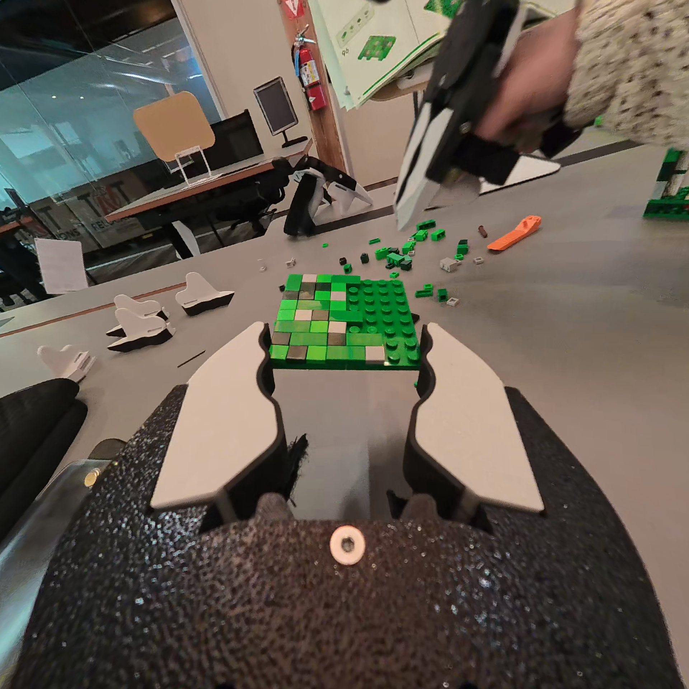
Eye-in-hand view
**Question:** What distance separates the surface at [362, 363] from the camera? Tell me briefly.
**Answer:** The depth at the surface at [362, 363] is 0.117 m.

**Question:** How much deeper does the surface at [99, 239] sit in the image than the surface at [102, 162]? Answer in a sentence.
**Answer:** How much farther the surface at [99, 239] is than the surface at [102, 162] from the camera: 0.623 m.

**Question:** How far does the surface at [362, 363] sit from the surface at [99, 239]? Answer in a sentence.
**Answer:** The distance from the surface at [99, 239] to the surface at [362, 363] is 5.466 m.

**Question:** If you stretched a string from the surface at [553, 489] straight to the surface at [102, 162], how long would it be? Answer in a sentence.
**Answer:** The direct distance between the surface at [553, 489] and the surface at [102, 162] works out to 4.992 m.

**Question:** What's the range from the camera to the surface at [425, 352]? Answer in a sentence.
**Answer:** Seen from the camera, the surface at [425, 352] lies at a depth of 0.111 m.

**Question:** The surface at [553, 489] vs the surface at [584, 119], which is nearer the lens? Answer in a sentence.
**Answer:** Comparing how far the surface at [553, 489] and the surface at [584, 119] are from the camera, the nearer is the surface at [553, 489].

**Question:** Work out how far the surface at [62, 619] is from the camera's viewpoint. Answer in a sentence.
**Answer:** The distance from the camera to the surface at [62, 619] is 0.044 m.

